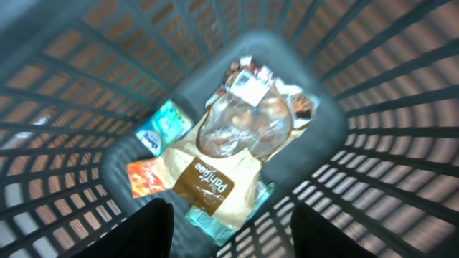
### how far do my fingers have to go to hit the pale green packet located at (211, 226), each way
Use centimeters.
left: 2.8 centimetres, down: 20.5 centimetres and forward: 17.3 centimetres

